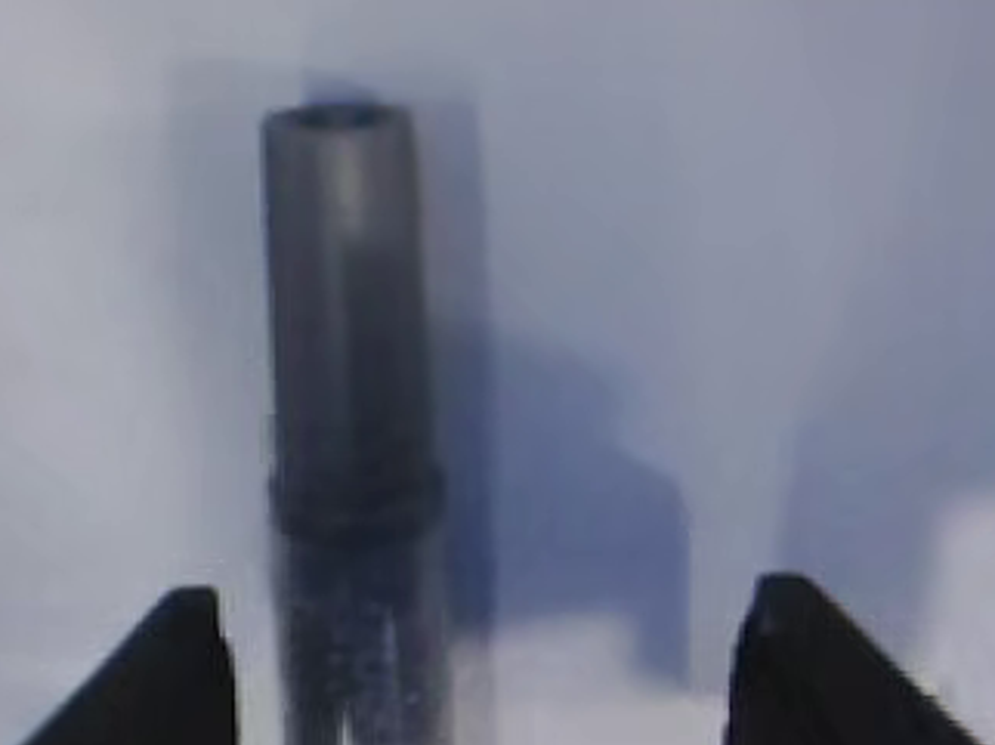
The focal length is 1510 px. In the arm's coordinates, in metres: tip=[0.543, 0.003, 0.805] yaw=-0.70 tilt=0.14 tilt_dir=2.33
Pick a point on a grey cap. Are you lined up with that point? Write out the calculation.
Grey cap: pixel (350, 319)
Spot straight below the gripper: (472, 612)
Error right in the image ≈ -0.009 m
Error up in the image ≈ 0.026 m
Image right, in the arm's axes = (cos(yaw), sin(yaw)) = (cos(-0.70), sin(-0.70)) = (0.765, -0.644)
Image up, in the arm's axes = (-sin(yaw), cos(yaw)) = (0.644, 0.765)
Move = error right × image right + error up × image up = -0.009 × (0.765, -0.644) + 0.026 × (0.644, 0.765) = (0.010, 0.026) m
New position = tip + move = (0.543, 0.003) + (0.010, 0.026) = (0.553, 0.029) m
Distance to move = √(0.010² + 0.026²) = 0.028 m
Lined up (within 0.02 m)? 0.028 ≥ 0.02, so no
